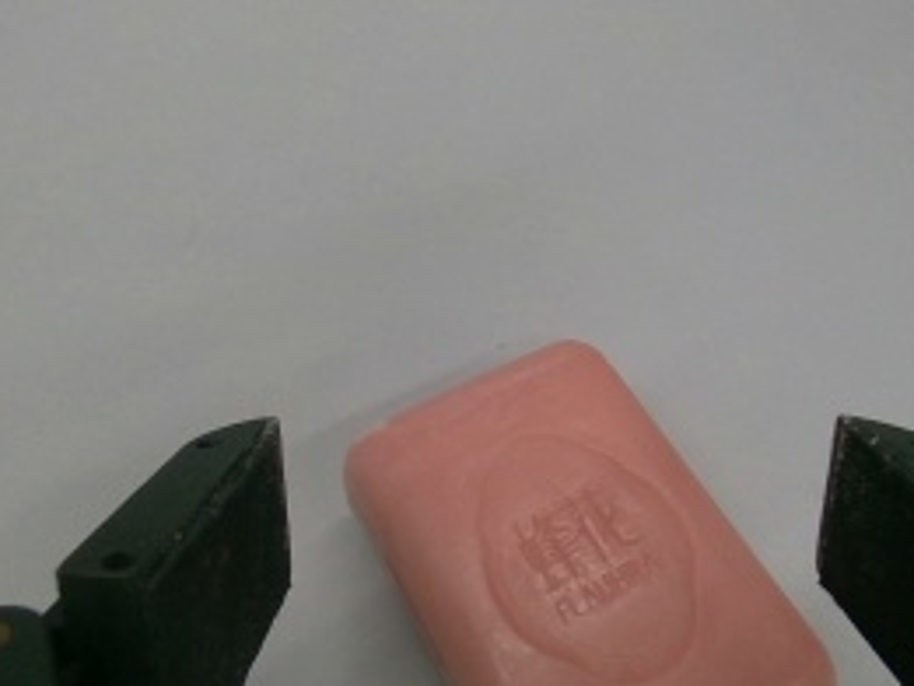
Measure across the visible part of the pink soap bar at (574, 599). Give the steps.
Actual span ~ 5.0 cm
Endpoints: (445, 669), (723, 520)
Apparent span = sqrt((723 - 445)**2 + (669 - 520)**2) = 315 px
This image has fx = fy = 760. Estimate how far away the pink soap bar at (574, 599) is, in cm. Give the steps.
Depth = focal length * actual span / apparent span = 760 * 5.0 / 315 = 12.1 cm
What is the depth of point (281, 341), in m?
0.170
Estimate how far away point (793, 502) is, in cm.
15.7
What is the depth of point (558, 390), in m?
0.135
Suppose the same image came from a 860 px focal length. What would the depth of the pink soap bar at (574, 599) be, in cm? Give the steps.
Depth = focal length * actual span / apparent span = 860 * 5.0 / 315 = 13.7 cm
